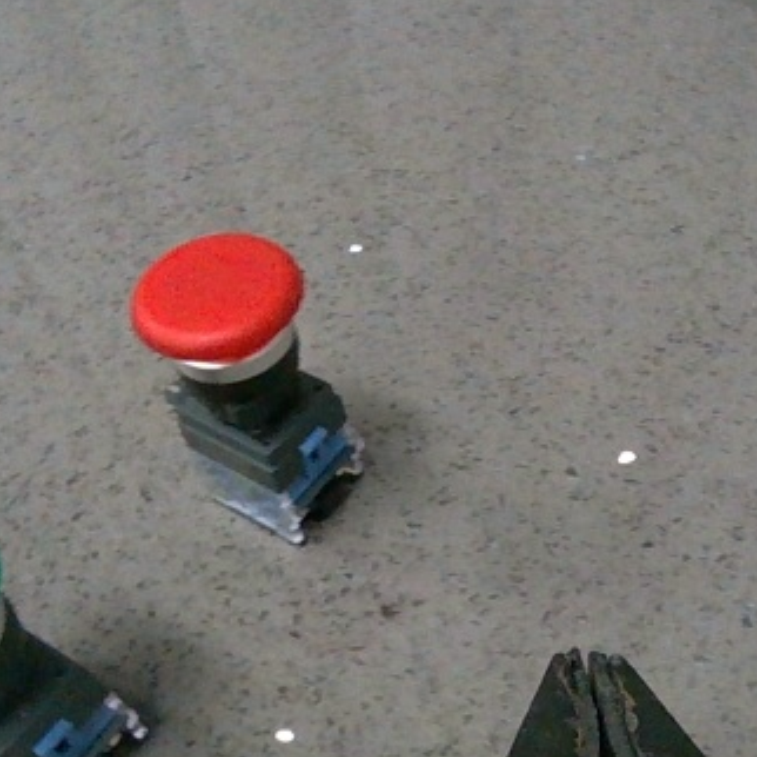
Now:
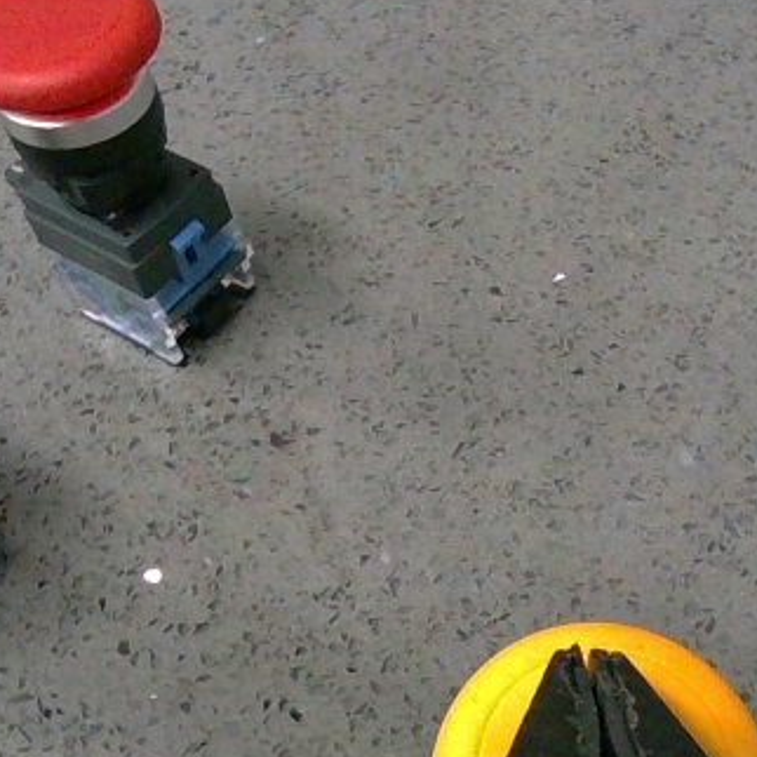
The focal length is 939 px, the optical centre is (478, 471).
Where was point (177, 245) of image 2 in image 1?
[305, 449]
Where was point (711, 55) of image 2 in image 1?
[749, 250]
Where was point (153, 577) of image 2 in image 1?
[285, 736]
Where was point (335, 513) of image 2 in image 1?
[440, 677]
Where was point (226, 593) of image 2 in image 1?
[349, 750]
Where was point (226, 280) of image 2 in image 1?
[340, 471]
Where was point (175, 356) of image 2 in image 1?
[296, 537]
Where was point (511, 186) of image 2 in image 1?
[579, 376]
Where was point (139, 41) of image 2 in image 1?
[288, 300]
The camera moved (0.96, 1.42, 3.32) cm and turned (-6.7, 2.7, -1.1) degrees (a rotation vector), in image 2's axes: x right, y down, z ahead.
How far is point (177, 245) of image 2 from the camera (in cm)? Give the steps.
Match in image 1: (305, 449)
Lens distortion: small
Without the rotation = (305, 449) rotated by (6.7, -2.7, 1.1) degrees = (258, 334)
Disparity in y = 334 − 245 = 89 px
Pixels from centre = 334 − 471 = -137 px
Depth = (focal length × move down − pixels from centre × move ahead) / disparity = (939 × 1.42 − (-137) × 3.32) / 89 = (1333.38 − (-454.84)) / 89 = 1788.22 / 89 = 20.1 cm
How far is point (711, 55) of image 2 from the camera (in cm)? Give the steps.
Match in image 1: (749, 250)
Lens distortion: small
Without the rotation = (749, 250) rotated by (6.7, -2.7, 1.1) degrees = (715, 139)
Disparity in y = 139 − 55 = 84 px
Pixels from centre = 139 − 471 = -332 px
Depth = (focal length × move down − pixels from centre × move ahead) / disparity = (939 × 1.42 − (-332) × 3.32) / 84 = (1333.38 − (-1102.24)) / 84 = 2435.62 / 84 = 29.0 cm
